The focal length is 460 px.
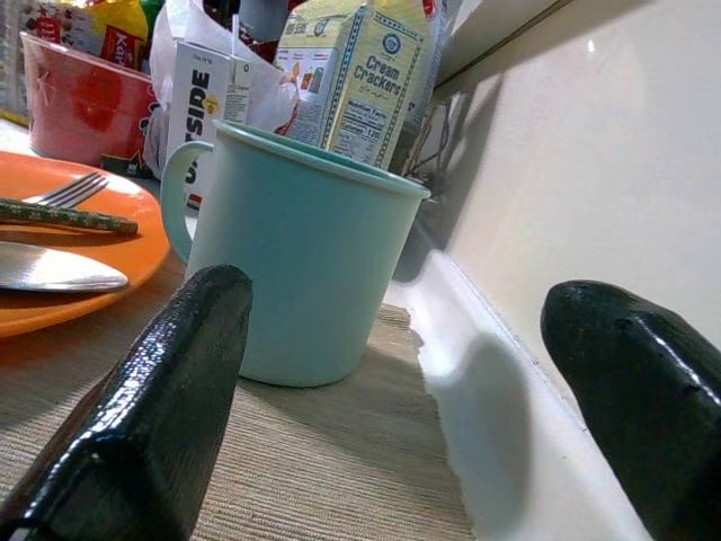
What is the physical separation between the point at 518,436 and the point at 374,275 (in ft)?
0.235

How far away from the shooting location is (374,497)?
4.63 inches

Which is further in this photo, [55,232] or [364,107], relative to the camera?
[364,107]

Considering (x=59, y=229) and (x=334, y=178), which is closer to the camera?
(x=334, y=178)

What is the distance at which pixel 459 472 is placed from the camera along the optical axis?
138 millimetres

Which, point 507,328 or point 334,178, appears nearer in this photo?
point 334,178

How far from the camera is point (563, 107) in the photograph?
0.207 metres

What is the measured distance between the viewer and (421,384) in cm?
18.4

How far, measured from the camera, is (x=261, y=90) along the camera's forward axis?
0.336 meters

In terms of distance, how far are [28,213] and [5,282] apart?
75mm

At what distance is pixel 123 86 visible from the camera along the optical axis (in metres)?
0.348

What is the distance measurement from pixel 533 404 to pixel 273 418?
8.0 centimetres

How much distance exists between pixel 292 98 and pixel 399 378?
258mm

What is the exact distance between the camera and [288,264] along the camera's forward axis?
0.153m

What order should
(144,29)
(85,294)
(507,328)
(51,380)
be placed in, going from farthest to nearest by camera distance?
(144,29) > (507,328) > (85,294) > (51,380)

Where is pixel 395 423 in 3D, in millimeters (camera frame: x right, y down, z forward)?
(13, 54, 153)

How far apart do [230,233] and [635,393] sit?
122 millimetres

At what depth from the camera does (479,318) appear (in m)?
0.205

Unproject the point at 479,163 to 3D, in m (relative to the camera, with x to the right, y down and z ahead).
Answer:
(0.084, -0.068, 0.315)

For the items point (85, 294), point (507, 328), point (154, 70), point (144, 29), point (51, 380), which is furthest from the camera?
point (144, 29)

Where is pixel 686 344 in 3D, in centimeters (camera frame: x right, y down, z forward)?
(5.0, 1.3, 6.8)

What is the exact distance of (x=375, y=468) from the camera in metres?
0.128

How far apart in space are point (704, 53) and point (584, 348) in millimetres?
102
